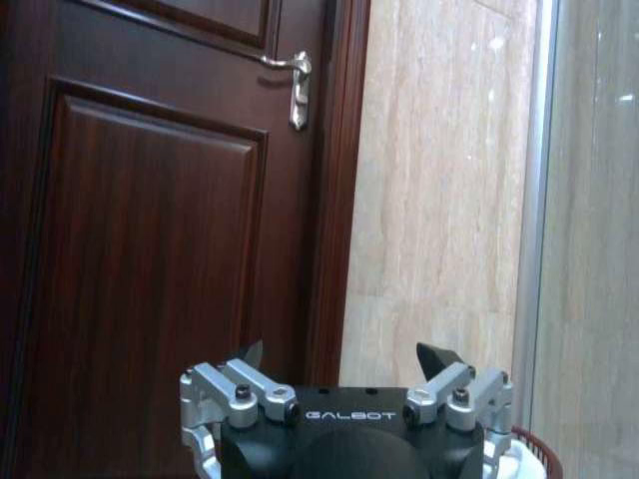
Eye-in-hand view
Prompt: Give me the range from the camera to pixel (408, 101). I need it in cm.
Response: Roughly 76.9 centimeters.

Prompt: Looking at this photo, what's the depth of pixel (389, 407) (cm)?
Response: It's 12.7 centimeters away.

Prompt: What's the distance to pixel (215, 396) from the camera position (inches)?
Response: I'd say 5.4 inches.

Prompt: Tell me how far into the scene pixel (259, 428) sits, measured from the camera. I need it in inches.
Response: Maybe 4.8 inches.

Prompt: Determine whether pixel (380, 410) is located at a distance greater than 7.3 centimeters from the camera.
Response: Yes

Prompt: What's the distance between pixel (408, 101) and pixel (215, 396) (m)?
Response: Best guess: 0.746 meters.

